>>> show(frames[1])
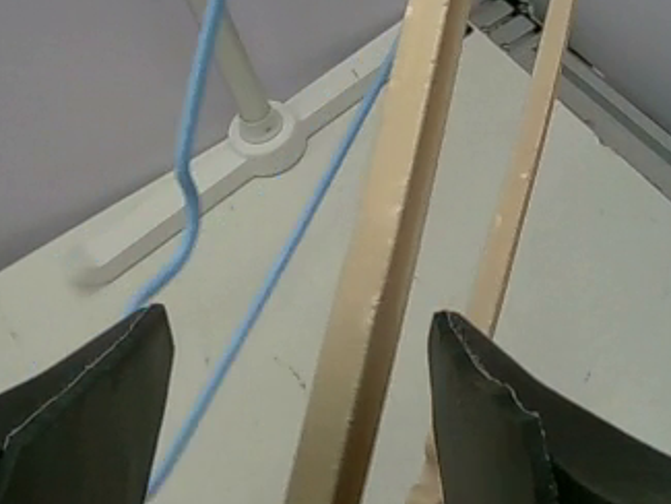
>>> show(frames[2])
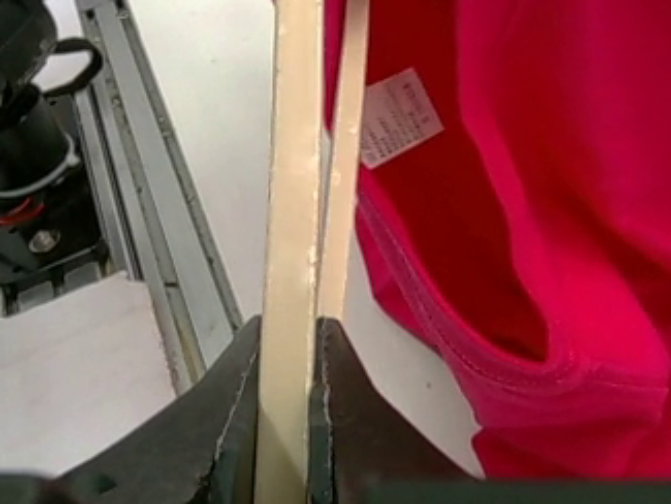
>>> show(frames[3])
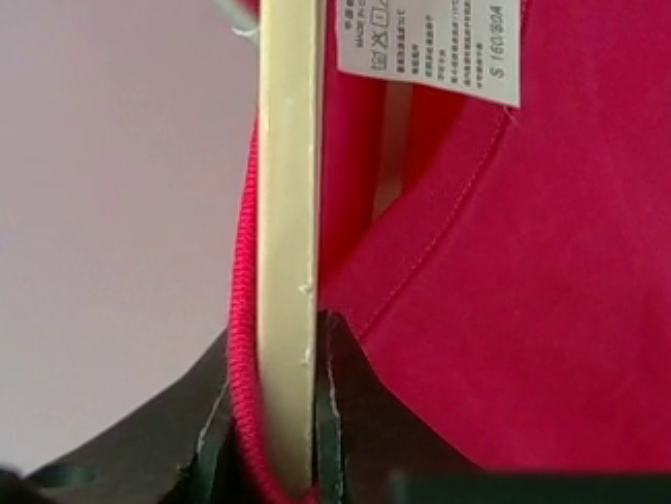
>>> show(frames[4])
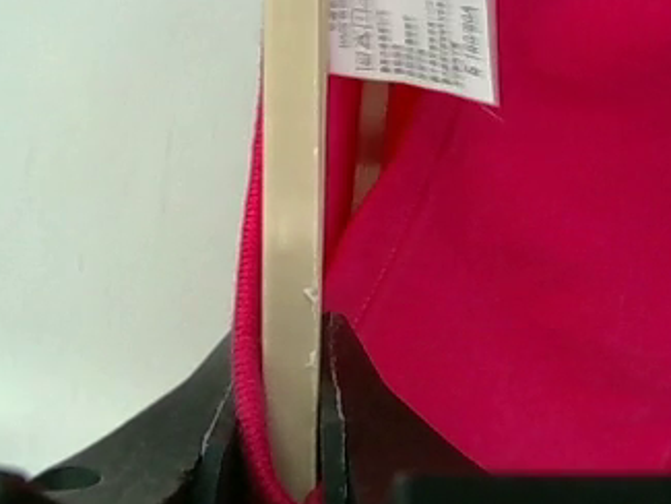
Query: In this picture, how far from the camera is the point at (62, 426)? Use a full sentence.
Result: The camera depth at the point at (62, 426) is 495 millimeters.
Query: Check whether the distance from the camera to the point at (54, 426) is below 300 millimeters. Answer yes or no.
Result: No.
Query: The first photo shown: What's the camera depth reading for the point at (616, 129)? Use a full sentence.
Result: Along the camera's viewing axis, the point at (616, 129) is 611 millimeters out.
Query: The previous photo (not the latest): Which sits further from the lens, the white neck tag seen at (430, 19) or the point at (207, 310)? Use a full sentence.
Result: From the camera's viewpoint, the farther of the point at (207, 310) and the white neck tag seen at (430, 19) is the point at (207, 310).
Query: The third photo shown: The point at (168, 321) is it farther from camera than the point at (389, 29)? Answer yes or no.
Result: Yes.
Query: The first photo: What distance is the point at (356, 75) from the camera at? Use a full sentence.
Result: The point at (356, 75) sits 664 millimeters from the camera.
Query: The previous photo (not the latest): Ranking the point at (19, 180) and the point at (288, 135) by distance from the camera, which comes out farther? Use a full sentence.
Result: Out of the point at (19, 180) and the point at (288, 135), the one further from the camera is the point at (19, 180).
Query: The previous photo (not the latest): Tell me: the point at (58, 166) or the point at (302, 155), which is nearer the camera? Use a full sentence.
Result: Of the two, the point at (58, 166) and the point at (302, 155), the one nearest the camera is the point at (302, 155).
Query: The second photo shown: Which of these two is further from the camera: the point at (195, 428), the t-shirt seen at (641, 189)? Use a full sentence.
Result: Between the point at (195, 428) and the t-shirt seen at (641, 189), the greater distance from the camera belongs to the t-shirt seen at (641, 189).
